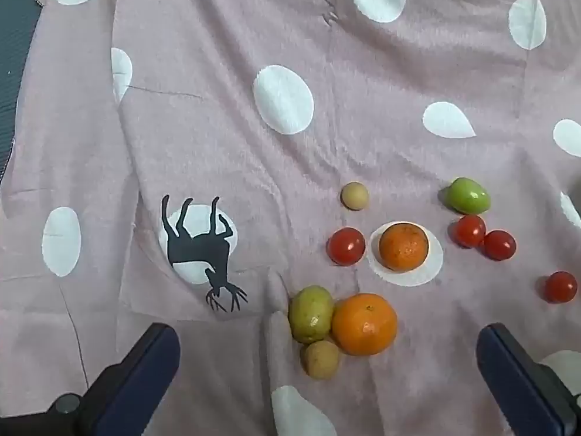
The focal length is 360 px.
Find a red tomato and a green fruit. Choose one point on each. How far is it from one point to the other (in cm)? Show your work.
Red tomato: pixel (346, 247), depth ≈ 29.4 cm
Green fruit: pixel (313, 306), depth ≈ 25.2 cm
Offset across the image ≈ 4.7 cm
Depth offset = 29.4 − 25.2 = 4.2 cm
Straight-line distance = √(offset across the image² + depth offset²) = √(4.7² + 4.2²) = 6.3 cm
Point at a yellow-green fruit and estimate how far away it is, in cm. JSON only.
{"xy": [323, 355], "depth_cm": 23.4}
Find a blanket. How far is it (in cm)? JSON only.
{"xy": [404, 19], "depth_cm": 33.4}
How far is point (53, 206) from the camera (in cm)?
29.2
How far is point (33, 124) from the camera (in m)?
0.28
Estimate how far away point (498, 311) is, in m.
0.27
